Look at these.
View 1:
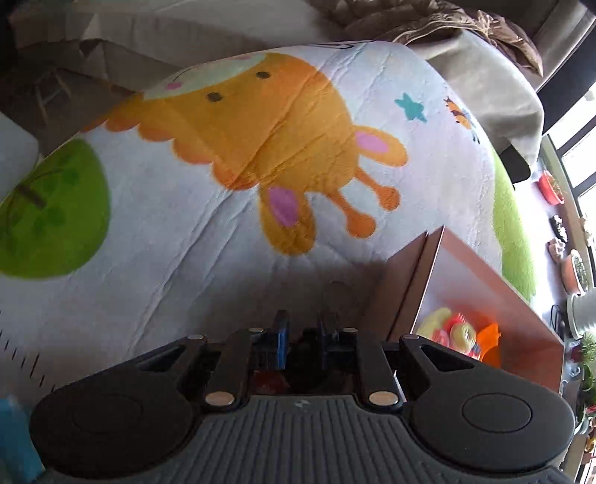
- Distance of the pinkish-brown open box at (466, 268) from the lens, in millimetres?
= 170
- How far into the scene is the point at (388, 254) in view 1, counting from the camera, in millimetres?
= 222
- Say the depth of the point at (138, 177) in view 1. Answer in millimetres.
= 181
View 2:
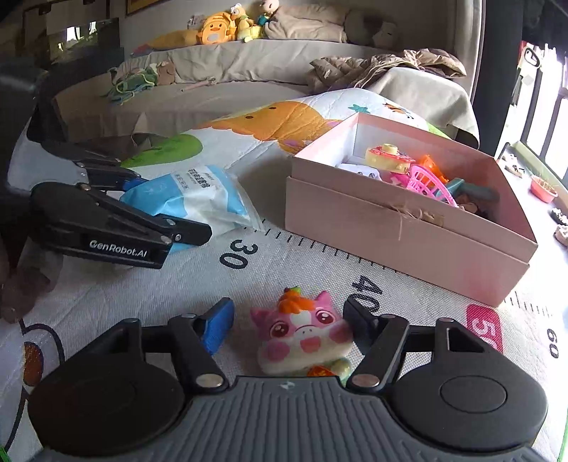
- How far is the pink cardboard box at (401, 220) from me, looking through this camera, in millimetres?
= 169
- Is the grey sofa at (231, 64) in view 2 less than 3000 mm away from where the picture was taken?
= Yep.
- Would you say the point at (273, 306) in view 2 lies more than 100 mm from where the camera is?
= Yep.
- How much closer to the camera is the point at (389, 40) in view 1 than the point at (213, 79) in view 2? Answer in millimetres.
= 974
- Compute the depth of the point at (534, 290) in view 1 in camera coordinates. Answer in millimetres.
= 273
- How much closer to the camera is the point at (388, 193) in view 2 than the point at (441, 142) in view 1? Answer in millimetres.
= 125
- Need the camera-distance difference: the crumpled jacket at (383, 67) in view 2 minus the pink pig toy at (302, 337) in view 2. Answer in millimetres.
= 543
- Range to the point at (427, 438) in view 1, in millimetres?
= 41
